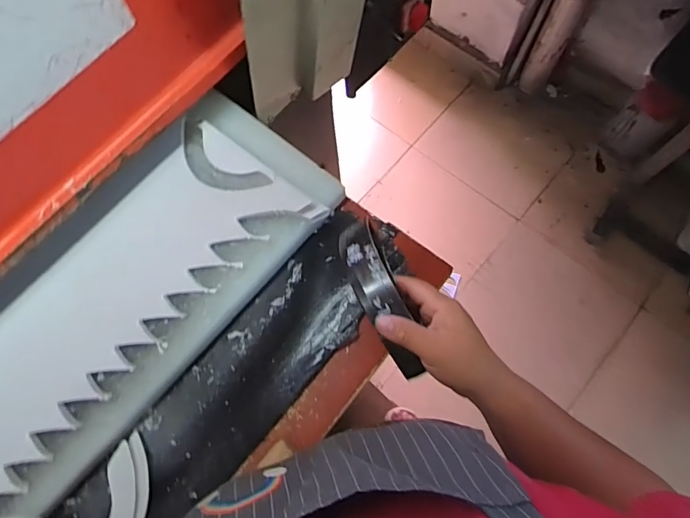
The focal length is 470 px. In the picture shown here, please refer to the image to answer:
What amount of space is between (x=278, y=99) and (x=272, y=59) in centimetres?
11.3

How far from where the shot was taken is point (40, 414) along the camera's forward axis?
24.37 inches

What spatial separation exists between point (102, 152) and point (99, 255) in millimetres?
178

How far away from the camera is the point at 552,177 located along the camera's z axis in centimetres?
181.9

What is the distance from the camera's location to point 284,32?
0.637 m

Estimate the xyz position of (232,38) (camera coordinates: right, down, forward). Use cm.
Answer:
(-14.9, -29.1, 62.6)

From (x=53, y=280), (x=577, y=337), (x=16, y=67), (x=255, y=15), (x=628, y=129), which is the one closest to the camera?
(x=16, y=67)

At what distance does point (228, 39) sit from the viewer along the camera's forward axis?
625 millimetres

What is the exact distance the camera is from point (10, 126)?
0.487 meters

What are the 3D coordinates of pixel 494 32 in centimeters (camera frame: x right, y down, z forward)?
(55.6, -84.2, 176.0)

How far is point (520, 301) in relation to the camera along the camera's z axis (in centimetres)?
164.8

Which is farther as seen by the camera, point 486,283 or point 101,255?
point 486,283

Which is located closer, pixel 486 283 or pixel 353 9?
pixel 353 9

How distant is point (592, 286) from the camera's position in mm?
1465

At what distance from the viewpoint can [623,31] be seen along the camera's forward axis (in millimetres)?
1564

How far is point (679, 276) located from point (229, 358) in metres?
1.483

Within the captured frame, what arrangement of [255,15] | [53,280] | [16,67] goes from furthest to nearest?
[53,280] > [255,15] > [16,67]

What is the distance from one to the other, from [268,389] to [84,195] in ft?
1.090

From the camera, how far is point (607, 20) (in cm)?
163.1

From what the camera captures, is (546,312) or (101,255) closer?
(101,255)

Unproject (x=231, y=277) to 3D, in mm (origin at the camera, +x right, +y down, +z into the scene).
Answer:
(-148, 25, 618)

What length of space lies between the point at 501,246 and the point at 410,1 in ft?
3.351

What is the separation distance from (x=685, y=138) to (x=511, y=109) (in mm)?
667
